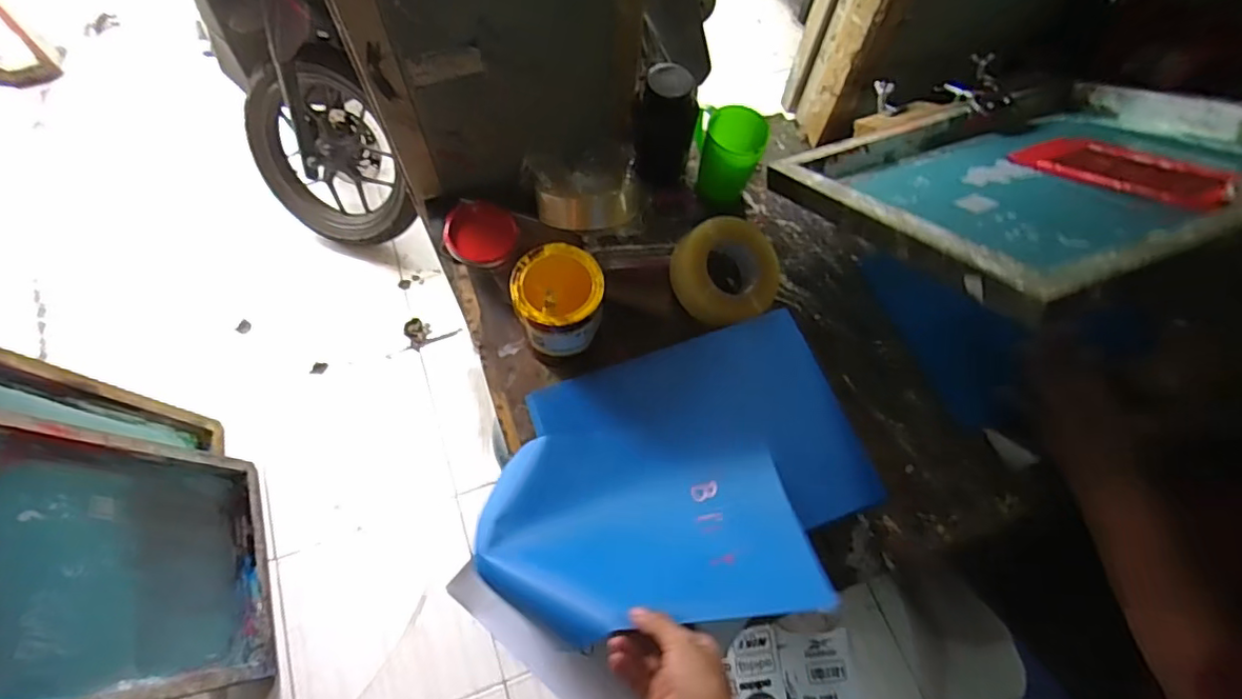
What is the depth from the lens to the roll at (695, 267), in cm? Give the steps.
Edges: (668, 271), (781, 271)
Physical span across the line of sight ≈ 15.9 cm
Span in the image = 781 - 668 = 113 px
Focal length ≈ 600 px
Depth = focal length × physical span / span in the image = 600 × 15.9 / 113 = 84.4 cm
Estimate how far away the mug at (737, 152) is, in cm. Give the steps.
Edges: (742, 105), (719, 211)
Physical span across the line of sight ≈ 16.3 cm
Span in the image = √((742 - 719)² + (211 - 105)²) = 108 px
Depth = focal length × physical span / span in the image = 600 × 16.3 / 108 = 90.6 cm
